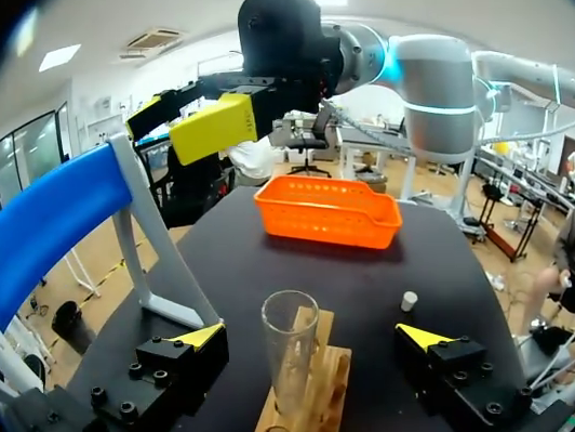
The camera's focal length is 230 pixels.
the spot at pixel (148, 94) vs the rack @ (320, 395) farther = spot at pixel (148, 94)
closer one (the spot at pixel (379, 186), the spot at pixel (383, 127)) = spot at pixel (379, 186)
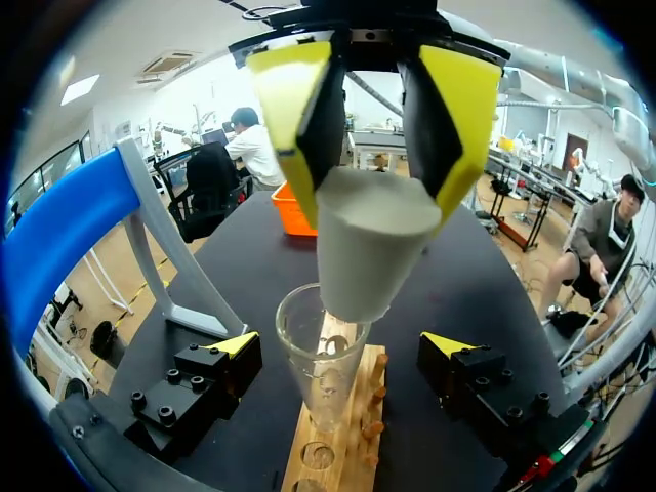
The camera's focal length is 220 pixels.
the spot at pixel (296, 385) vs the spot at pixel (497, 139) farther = spot at pixel (497, 139)
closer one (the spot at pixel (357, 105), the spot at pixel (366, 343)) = spot at pixel (366, 343)
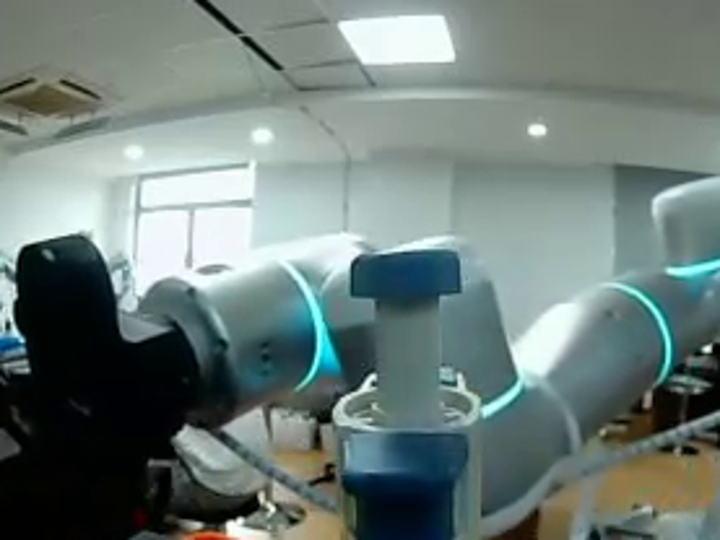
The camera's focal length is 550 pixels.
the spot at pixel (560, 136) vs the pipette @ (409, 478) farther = spot at pixel (560, 136)
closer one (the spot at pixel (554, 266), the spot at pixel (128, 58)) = spot at pixel (128, 58)
